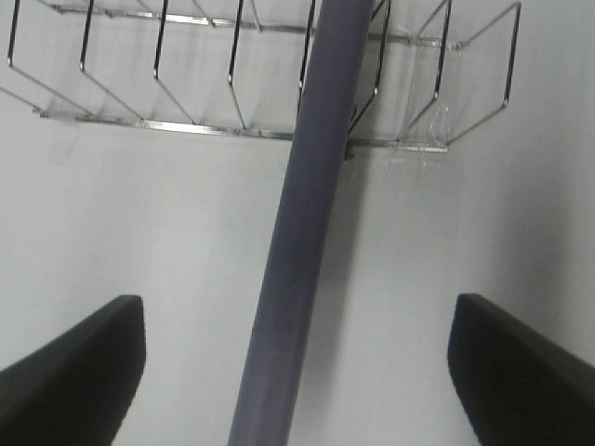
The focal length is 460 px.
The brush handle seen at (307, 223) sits 24.1 cm from the camera.
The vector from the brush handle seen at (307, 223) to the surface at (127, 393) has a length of 14.4 cm.
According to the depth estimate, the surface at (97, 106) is 34.5 cm from the camera.
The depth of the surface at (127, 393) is 10.8 cm.
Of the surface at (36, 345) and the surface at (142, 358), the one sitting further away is the surface at (36, 345).
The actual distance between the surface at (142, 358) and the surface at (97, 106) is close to 27.7 cm.
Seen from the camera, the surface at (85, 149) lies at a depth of 34.4 cm.
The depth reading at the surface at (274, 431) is 22.1 cm.
